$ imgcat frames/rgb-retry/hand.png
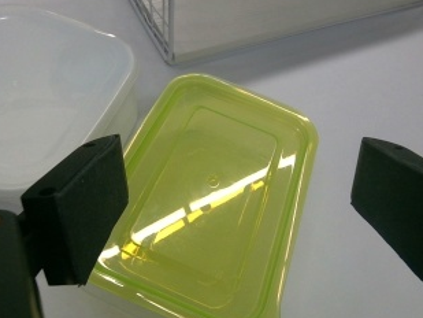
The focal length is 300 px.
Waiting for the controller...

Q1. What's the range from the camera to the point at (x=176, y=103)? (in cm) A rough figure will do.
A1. 22 cm.

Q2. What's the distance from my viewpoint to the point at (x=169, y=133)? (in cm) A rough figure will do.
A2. 21 cm.

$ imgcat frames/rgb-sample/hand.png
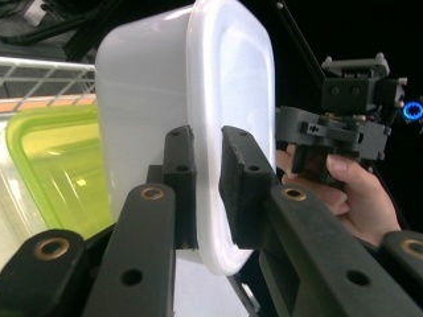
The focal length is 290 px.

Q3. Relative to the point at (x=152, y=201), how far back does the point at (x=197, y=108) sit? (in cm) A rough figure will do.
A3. 4 cm.

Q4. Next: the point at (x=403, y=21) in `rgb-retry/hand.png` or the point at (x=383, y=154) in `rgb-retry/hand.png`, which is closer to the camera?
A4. The point at (x=383, y=154) in `rgb-retry/hand.png`.

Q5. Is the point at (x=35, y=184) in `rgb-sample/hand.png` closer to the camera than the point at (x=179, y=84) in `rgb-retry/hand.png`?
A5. Yes.

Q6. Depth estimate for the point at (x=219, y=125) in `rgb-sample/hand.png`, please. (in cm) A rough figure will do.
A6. 12 cm.

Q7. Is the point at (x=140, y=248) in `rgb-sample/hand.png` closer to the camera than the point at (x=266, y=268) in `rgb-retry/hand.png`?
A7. Yes.

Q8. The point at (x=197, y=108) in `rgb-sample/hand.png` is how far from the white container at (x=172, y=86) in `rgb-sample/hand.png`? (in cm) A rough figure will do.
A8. 2 cm.

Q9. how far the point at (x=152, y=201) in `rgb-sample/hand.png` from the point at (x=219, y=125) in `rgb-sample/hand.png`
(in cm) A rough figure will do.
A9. 6 cm.

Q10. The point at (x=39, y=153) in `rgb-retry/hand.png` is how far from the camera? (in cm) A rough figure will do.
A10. 15 cm.

